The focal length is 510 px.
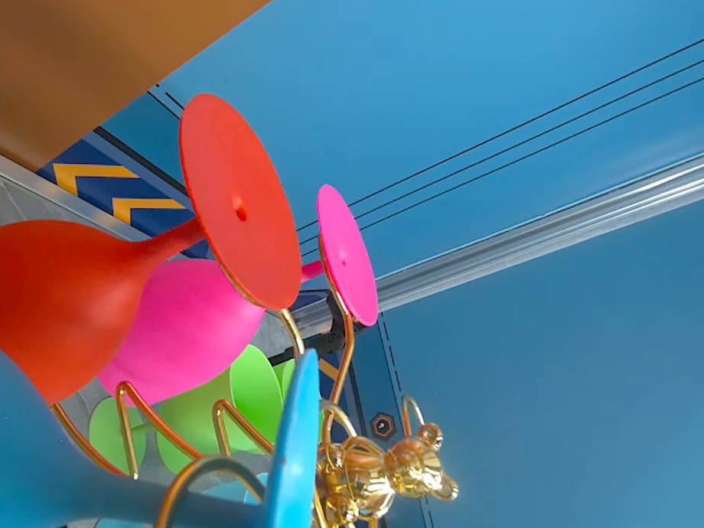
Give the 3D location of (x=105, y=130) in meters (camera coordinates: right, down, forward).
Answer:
(-0.247, -0.124, 0.488)

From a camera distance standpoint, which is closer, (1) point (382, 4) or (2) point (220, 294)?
(2) point (220, 294)

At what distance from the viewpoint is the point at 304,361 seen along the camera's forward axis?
11.0 cm

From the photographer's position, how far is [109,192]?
0.56 meters

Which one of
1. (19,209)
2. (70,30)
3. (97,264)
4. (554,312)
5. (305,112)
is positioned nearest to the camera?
(97,264)

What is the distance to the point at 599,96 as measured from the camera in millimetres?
662

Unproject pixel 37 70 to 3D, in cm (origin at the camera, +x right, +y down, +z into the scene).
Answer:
(-26.9, -15.5, 41.3)

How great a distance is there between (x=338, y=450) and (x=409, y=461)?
0.03 metres

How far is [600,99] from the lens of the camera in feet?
2.20

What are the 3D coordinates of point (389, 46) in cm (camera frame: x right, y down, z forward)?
(2.9, -18.7, 51.3)

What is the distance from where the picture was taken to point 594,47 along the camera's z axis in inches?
23.28

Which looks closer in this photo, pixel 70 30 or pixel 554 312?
pixel 70 30

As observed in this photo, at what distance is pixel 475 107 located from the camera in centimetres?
62.1

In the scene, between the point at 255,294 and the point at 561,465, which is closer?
the point at 255,294

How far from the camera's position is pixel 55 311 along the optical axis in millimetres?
187

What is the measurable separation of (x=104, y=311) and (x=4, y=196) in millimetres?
331

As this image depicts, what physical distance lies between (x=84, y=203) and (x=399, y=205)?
16.58 inches

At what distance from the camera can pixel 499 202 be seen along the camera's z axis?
82.1cm

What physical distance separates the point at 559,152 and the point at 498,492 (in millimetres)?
467

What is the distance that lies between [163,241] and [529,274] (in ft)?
2.58

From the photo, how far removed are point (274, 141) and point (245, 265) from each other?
0.43 meters

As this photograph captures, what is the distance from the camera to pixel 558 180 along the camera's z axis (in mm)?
803

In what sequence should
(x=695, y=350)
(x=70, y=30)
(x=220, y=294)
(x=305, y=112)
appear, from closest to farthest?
(x=220, y=294), (x=70, y=30), (x=305, y=112), (x=695, y=350)
